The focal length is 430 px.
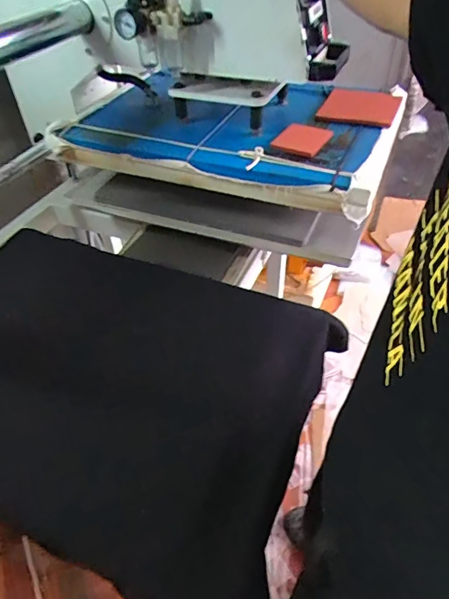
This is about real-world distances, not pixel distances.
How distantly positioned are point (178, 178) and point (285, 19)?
34.0cm

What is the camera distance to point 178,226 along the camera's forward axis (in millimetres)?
820

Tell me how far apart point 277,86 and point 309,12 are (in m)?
0.121

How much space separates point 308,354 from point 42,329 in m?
0.421

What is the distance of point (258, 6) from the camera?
0.734 meters

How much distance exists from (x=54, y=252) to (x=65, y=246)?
0.023 meters

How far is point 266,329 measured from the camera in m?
0.624

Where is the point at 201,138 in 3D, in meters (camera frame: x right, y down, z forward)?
(-0.042, -0.290, 0.773)

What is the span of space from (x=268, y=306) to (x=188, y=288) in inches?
5.21

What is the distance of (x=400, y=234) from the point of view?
7.007 feet

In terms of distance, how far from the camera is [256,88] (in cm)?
75.3

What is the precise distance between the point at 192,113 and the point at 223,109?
59 millimetres

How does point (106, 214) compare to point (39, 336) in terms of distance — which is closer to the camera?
point (39, 336)

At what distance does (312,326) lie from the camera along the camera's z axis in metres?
0.623

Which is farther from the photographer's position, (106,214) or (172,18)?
(106,214)

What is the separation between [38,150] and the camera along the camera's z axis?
3.016 feet

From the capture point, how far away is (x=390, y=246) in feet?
6.854

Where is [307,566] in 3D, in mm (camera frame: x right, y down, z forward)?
(89, 285, 457)

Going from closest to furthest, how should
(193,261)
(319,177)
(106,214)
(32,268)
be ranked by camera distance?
(319,177) < (32,268) < (193,261) < (106,214)

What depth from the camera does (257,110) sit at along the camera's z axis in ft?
2.554

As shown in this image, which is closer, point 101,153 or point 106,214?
point 101,153

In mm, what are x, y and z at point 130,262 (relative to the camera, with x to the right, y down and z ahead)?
(-157, -62, 714)

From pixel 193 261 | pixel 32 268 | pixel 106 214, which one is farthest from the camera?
pixel 106 214
